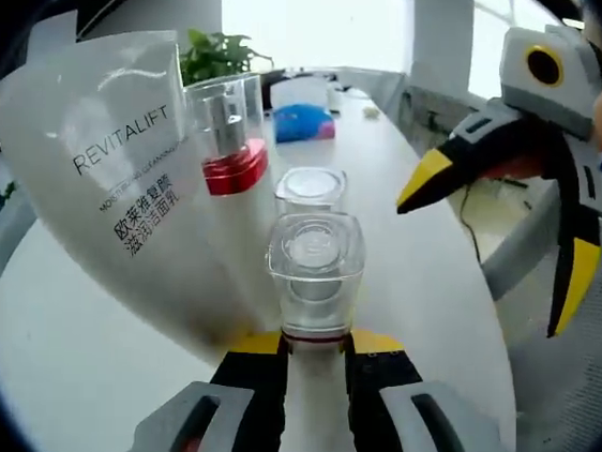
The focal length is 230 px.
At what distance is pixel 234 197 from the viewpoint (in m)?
0.091

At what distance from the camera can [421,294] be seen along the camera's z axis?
0.178 metres

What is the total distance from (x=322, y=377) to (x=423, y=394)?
10.2 centimetres

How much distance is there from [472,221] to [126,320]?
1.898 metres

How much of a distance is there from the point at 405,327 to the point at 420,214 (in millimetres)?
160

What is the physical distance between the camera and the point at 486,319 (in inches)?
5.69

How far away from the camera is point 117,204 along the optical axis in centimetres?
3.4

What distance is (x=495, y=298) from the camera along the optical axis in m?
0.169

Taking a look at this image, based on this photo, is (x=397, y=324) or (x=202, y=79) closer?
(x=397, y=324)

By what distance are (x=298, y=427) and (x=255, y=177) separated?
0.500 ft

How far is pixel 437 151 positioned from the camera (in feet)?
0.402

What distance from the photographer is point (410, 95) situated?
5.027 ft

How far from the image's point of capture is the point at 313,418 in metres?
0.109

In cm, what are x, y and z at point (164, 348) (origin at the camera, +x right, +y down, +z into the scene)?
(-11.6, 10.1, 14.4)

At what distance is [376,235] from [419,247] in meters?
0.050

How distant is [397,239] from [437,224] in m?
0.070

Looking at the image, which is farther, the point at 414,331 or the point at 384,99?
the point at 384,99

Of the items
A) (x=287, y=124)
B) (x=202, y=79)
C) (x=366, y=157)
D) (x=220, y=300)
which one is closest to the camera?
(x=220, y=300)

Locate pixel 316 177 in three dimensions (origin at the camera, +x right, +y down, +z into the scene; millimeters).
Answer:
(6, -20, 94)

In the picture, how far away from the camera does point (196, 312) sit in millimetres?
63

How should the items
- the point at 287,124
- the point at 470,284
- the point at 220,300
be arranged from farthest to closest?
the point at 287,124
the point at 470,284
the point at 220,300

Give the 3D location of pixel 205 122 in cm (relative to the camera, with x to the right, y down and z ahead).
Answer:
(-3.7, -4.0, 7.6)

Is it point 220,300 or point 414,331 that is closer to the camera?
point 220,300
